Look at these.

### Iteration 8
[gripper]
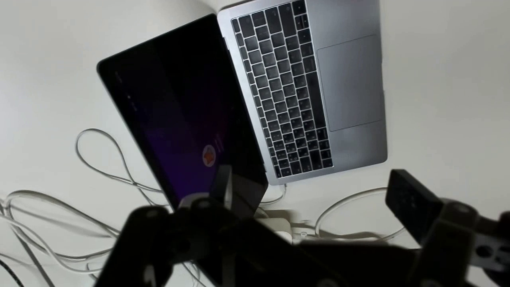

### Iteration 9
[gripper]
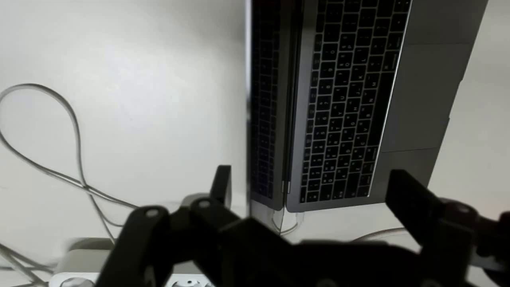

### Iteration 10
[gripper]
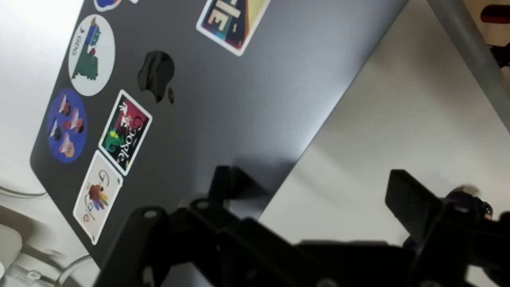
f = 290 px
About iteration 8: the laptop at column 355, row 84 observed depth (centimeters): 45.1
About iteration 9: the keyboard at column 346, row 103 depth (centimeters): 35.2
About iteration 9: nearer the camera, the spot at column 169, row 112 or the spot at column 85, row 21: spot at column 85, row 21
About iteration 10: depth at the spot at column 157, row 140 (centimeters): 18.2
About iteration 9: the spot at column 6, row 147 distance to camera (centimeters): 31.5
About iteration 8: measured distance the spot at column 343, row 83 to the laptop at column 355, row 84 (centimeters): 1.9
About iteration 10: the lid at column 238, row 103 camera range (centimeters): 15.3
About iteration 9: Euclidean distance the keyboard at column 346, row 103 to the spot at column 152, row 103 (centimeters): 22.5
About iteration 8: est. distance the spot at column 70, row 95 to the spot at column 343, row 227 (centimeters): 56.1
